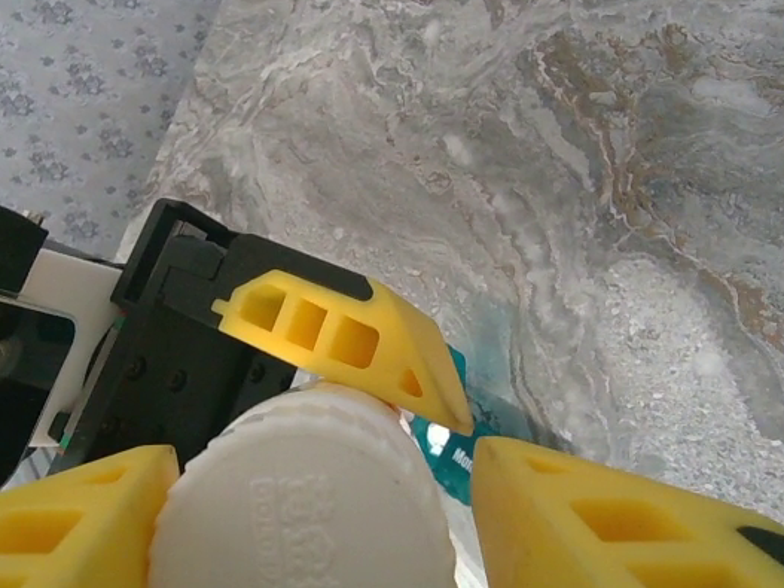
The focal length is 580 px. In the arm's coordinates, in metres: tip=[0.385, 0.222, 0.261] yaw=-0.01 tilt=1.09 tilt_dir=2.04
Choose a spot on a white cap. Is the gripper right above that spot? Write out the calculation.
White cap: pixel (310, 505)
Spot straight below the gripper: (326, 469)
Gap right in the image ~ 0.008 m (as if seen from straight overhead; perspective puts the point's pixel left of the landing spot)
Gap up in the image ~ -0.006 m
Image right, in the arm's axes = (cos(yaw), sin(yaw)) = (cos(-0.01), sin(-0.01)) = (1.000, -0.010)
Image up, in the arm's axes = (-sin(yaw), cos(yaw)) = (0.010, 1.000)
Move = gap right * image right + gap up * image up = 0.008 * (1.000, -0.010) + (-0.006) * (0.010, 1.000) = (0.008, -0.006) m
Goal = tip + move = (0.385, 0.222) + (0.008, -0.006) = (0.393, 0.216) m
Distance to move = sqrt(0.008**2 + (-0.006)**2) = 0.010 m
Lined up (within 0.02 m)? 0.010 < 0.02, so yes
